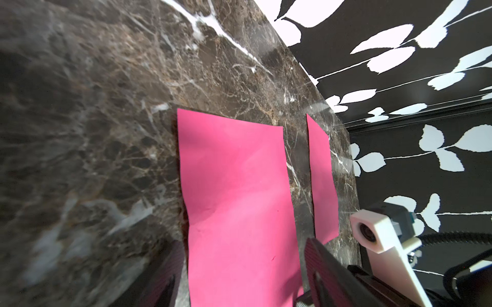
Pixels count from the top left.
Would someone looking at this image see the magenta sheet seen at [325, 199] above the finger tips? Yes.
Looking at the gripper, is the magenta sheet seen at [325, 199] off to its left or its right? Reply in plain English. right
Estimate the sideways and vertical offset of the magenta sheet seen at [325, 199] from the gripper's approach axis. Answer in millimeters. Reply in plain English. It's 160 millimeters right and 141 millimeters down in the gripper's frame.
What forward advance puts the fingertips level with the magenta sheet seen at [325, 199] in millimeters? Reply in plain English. It's 189 millimeters.
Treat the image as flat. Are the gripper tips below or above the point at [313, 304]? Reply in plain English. In the image, the gripper tips are above the point at [313, 304].
